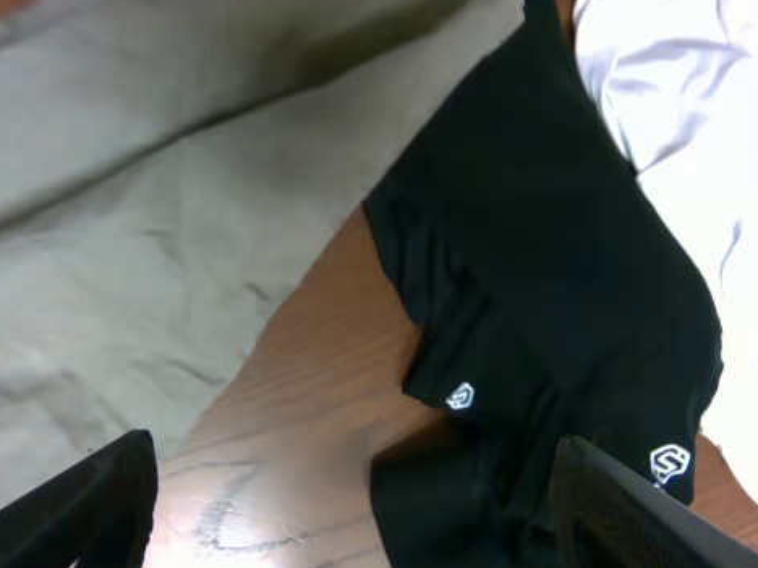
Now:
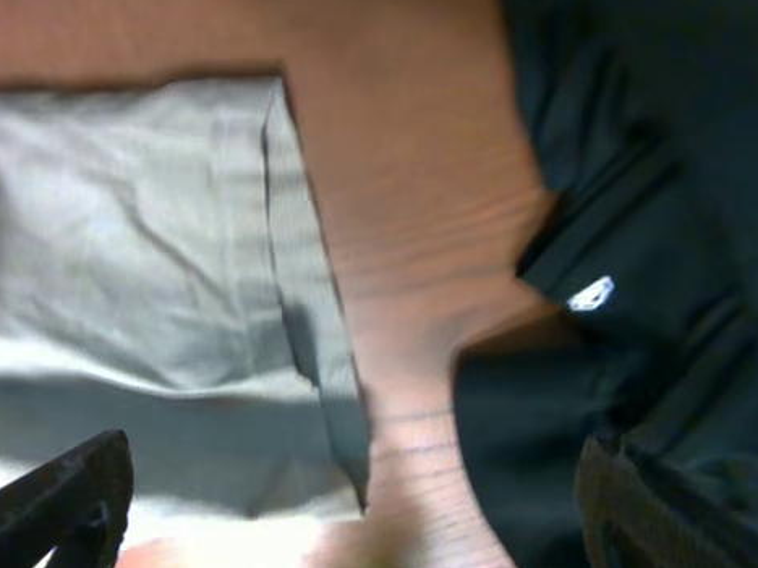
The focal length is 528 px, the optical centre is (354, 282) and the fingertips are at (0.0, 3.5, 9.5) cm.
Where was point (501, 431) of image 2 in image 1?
[415, 526]
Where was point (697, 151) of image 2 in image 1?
[495, 286]
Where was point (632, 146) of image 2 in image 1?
[461, 285]
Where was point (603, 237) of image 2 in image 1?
[457, 353]
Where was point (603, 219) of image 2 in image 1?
[453, 340]
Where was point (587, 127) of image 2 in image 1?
[431, 278]
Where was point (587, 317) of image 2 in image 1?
[460, 415]
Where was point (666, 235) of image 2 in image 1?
[496, 346]
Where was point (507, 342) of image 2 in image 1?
[408, 446]
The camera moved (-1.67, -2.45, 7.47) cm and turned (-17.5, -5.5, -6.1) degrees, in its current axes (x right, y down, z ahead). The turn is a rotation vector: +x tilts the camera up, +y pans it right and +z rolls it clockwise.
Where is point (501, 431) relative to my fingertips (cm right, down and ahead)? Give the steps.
Match in image 1: (415, 526)
Lens distortion: small
Corrected for the turn = (415, 526) rotated by (17.5, 5.5, 6.1) degrees = (443, 359)
Parallax in y = 359 - 431 = -72 px
Pixels from centre = 359 - 282 = 77 px
Depth = (focal length * move down - pixels from centre * move ahead) / parallax = (528 * (-2.45) - 77 * 7.47) / (-72) = (-1293.6 - 575.19) / (-72) = -1868.79 / (-72) = 26.0 cm
Right of the camera = (x - centre x) * depth / focal length = (501 - 354) * 26.0 / 528 = 7.2 cm
Down from the camera = (y - centre y) * depth / focal length = (431 - 282) * 26.0 / 528 = 7.3 cm
Offset = (right, down, depth) - fingertips = (7.2, 7.3, 26.0) - (0.0, 3.5, 9.5) = (7.2, 3.8, 16.5) cm
Between the fingers? no
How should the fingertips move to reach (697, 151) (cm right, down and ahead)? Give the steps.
Match in image 1: (495, 286)
Lens distortion: small
Corrected for the turn = (495, 286) rotated by (17.5, 5.5, 6.1) degrees = (566, 137)
Parallax in x = 566 - 697 = -131 px
Pixels from centre = 566 - 354 = 212 px
Depth = (focal length * move right - pixels from centre * move ahead) / parallax = (528 * (-1.67) - 212 * 7.47) / (-131) = (-881.76 - 1583.64) / (-131) = -2465.4 / (-131) = 18.8 cm
Right of the camera ~ 12.4 cm
Down from the camera ~ -4.7 cm
Offset = (right, down, depth) - fingertips = (12.4, -4.7, 18.8) - (0.0, 3.5, 9.5) = (12.4, -8.2, 9.3) cm
Between the fingers? no
